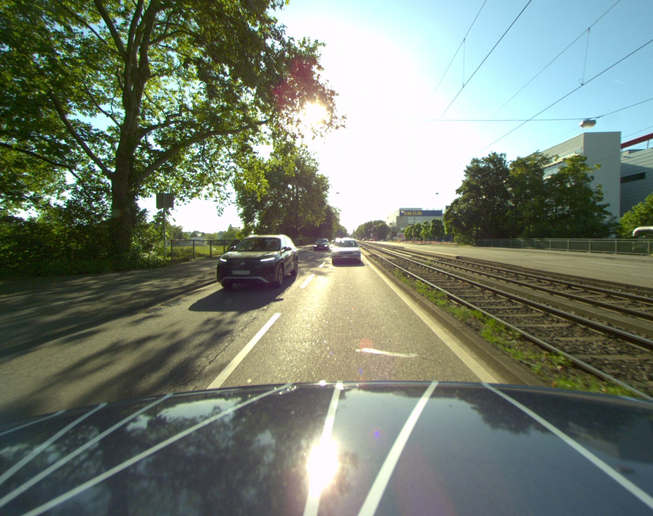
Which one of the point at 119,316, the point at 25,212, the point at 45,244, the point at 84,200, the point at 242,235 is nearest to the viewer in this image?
the point at 119,316

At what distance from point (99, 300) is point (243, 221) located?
39.2 metres

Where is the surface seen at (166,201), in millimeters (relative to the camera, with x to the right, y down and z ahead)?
(-8177, -2919, 14803)

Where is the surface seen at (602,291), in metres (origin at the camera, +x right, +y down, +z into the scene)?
(8.62, 1.03, 8.45)

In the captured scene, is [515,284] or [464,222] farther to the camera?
[464,222]

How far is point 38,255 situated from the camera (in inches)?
502

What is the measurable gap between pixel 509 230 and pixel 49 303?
46.8m

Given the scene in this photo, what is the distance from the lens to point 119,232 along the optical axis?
1198 centimetres

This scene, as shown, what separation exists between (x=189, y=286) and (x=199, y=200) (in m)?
14.4

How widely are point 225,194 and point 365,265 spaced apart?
11.8m

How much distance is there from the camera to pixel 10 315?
6.07 metres

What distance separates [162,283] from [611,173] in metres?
84.0

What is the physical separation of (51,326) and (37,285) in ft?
18.1

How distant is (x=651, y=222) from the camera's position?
116 ft

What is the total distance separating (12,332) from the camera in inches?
203

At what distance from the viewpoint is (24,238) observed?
521 inches

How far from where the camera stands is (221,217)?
20.5m

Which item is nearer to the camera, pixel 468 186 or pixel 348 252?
pixel 348 252

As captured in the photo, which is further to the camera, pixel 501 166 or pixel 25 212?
pixel 501 166

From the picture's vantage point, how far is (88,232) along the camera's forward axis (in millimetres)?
13506

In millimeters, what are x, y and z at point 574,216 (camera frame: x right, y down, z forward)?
(30014, -5028, 32259)

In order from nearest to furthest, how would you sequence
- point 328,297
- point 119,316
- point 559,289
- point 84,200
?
point 119,316, point 328,297, point 559,289, point 84,200

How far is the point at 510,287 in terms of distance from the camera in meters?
9.33
